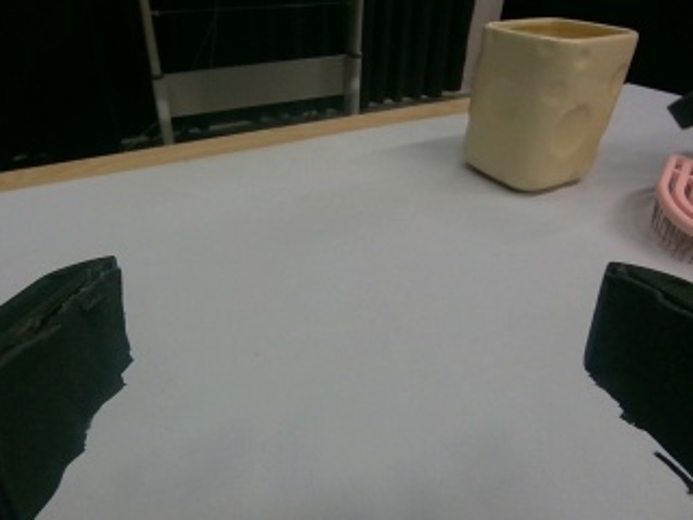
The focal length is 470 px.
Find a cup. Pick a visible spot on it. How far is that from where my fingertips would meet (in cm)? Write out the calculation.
Where the fingertips would meet: at (351, 292), depth ≈ 11.4 cm
Cup: at (555, 59), depth ≈ 30.3 cm
Forward = object depth − fingertip depth = 30.3 − 11.4 = 18.9 cm
Right of the fingertips ≈ 14.8 cm
Down from the fingertips ≈ -13.8 cm
Total distance = √(forward² + right² + down²) = √(18.9² + 14.8² + (-13.8)²) = 27.7 cm
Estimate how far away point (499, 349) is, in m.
0.227
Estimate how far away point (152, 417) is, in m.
0.196
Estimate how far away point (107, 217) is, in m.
0.332
